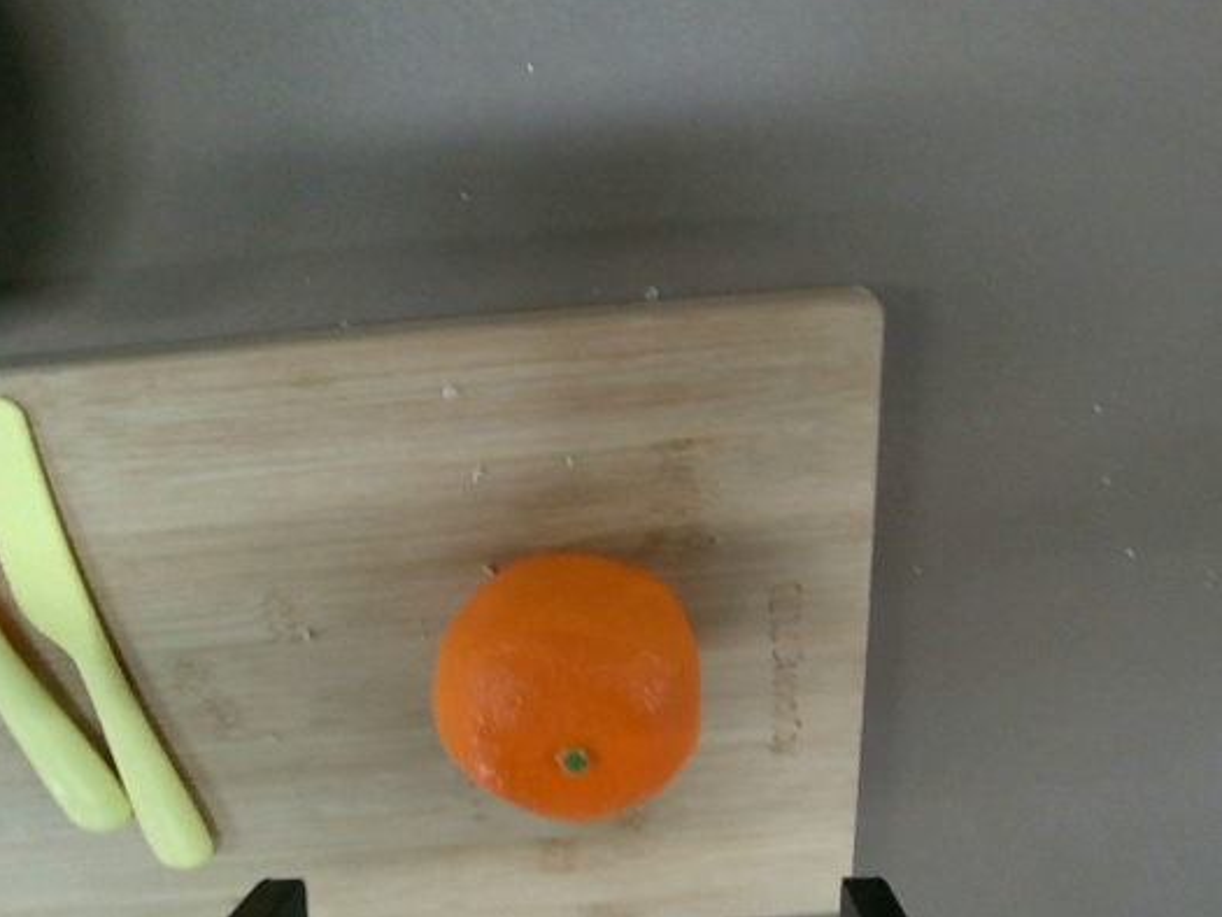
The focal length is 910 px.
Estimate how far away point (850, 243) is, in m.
0.237
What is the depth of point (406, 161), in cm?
22.4
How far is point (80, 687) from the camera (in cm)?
28.2
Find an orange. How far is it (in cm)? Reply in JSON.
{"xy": [569, 683], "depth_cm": 22.3}
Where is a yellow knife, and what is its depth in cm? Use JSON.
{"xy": [87, 641], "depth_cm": 27.2}
